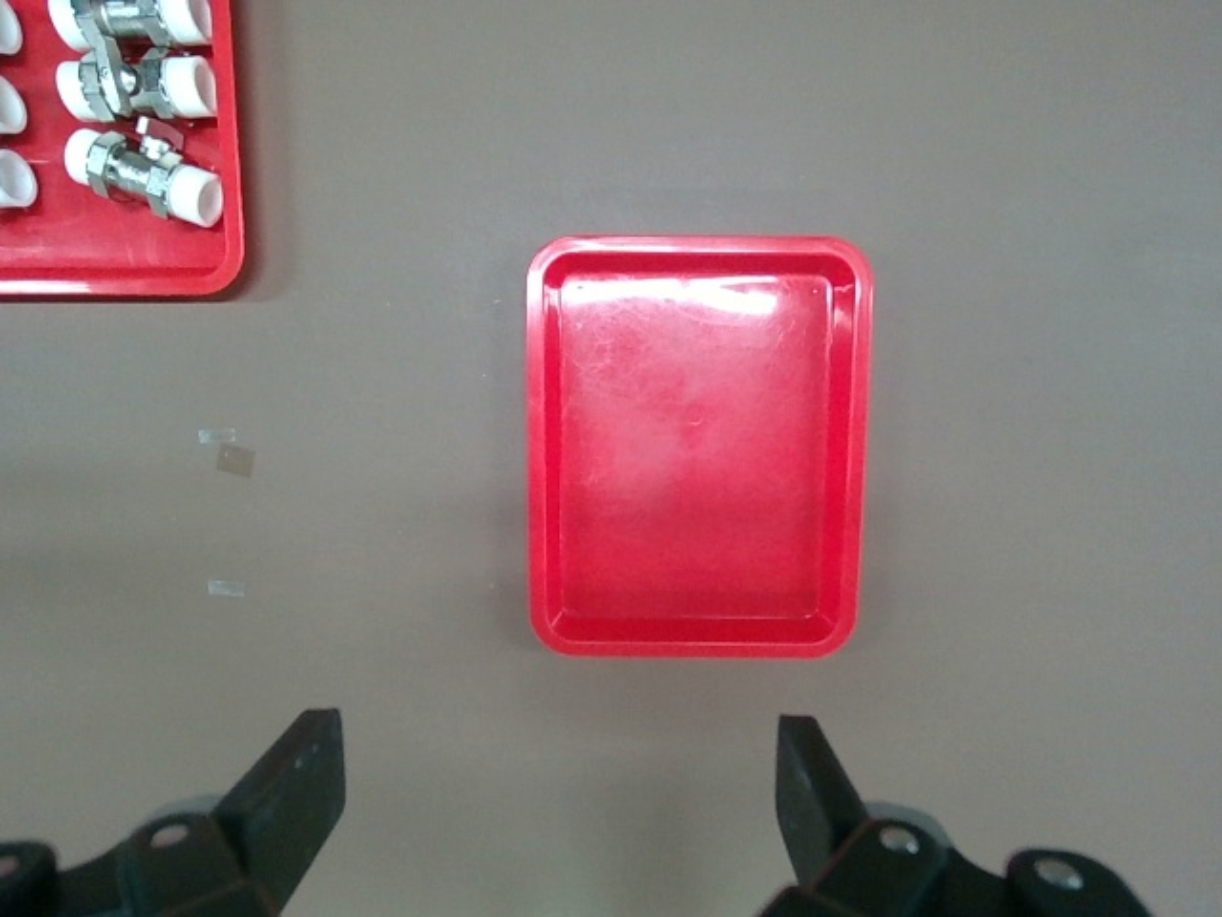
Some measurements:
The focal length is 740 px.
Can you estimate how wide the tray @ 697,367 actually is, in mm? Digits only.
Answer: 263
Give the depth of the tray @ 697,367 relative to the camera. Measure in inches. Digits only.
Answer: 23.6
